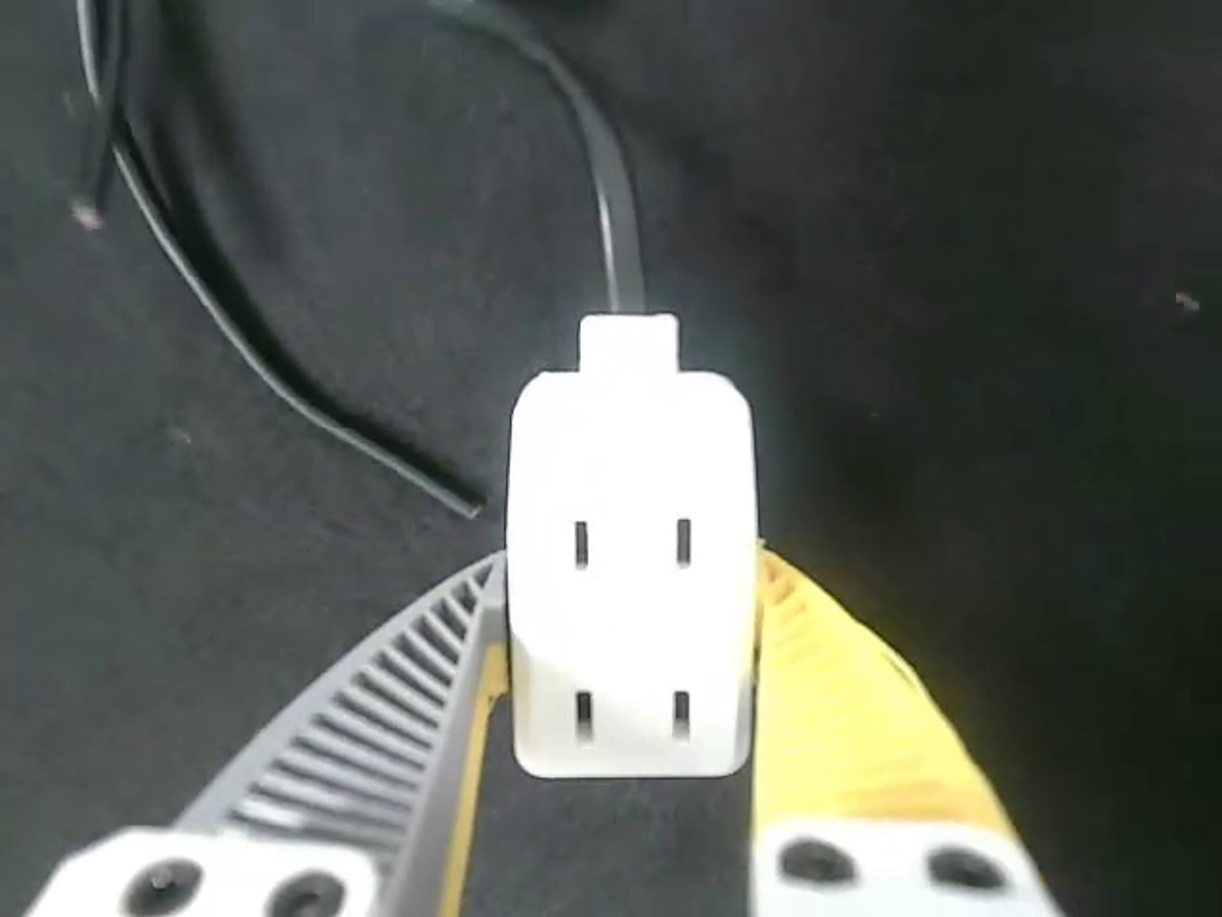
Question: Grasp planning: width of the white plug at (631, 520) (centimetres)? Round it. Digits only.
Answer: 3

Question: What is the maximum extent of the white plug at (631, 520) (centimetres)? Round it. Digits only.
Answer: 6

